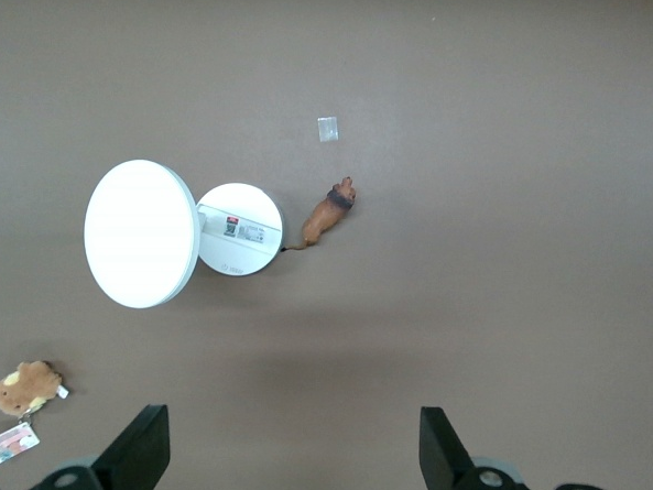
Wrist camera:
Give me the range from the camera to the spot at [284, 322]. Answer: 0.582m
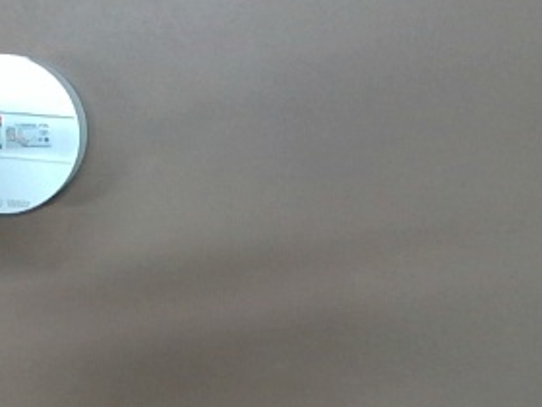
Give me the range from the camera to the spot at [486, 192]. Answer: 0.600m
